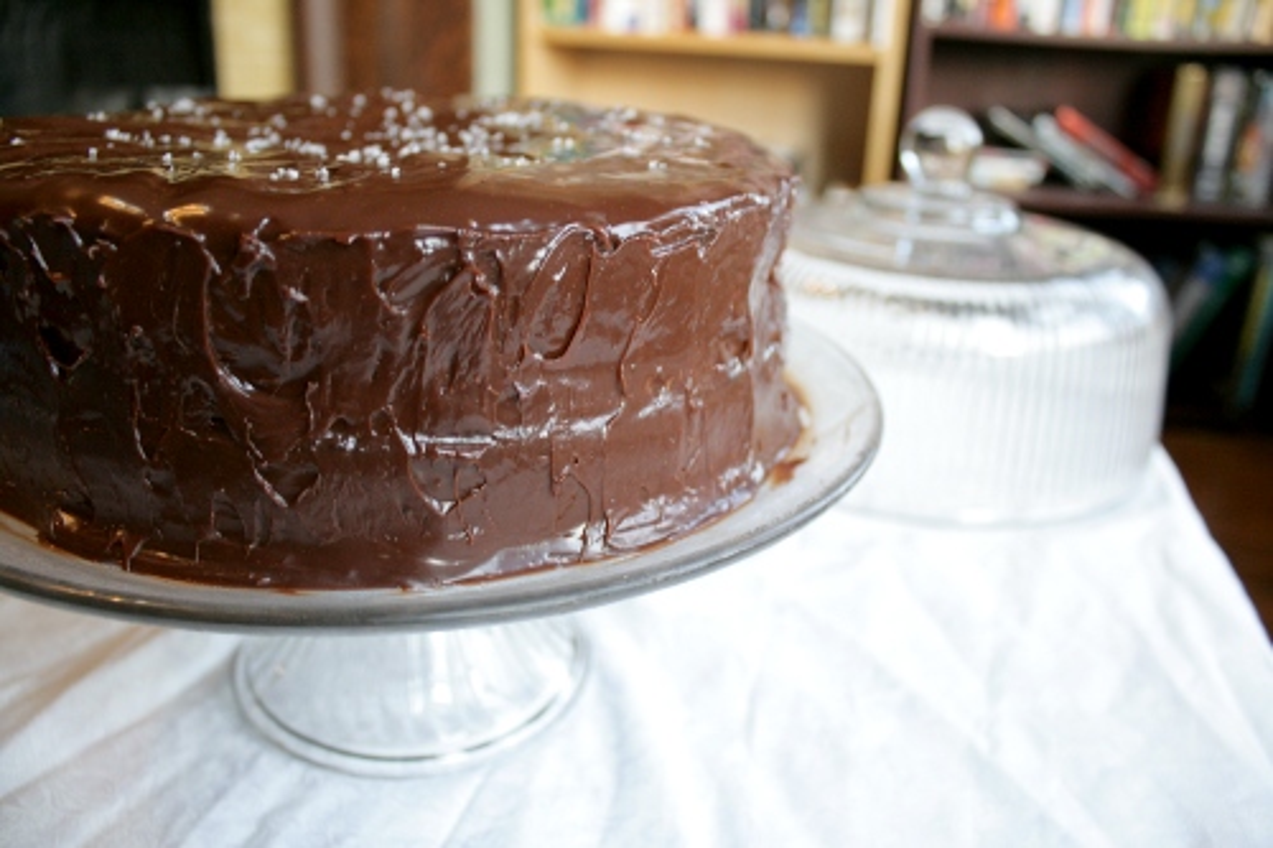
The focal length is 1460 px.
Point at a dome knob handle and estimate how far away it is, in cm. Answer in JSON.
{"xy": [940, 148], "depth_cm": 76.6}
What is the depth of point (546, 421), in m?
0.542
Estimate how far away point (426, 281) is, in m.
0.514
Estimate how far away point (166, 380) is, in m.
0.520
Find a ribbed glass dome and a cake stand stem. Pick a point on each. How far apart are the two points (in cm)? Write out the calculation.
Ribbed glass dome: pixel (986, 342), depth ≈ 70.8 cm
Cake stand stem: pixel (411, 693), depth ≈ 59.2 cm
Difference across the image ≈ 30.0 cm
Depth difference = 70.8 − 59.2 = 11.6 cm
Total distance = √(difference across the image² + depth difference²) = √(30.0² + 11.6²) = 32.2 cm
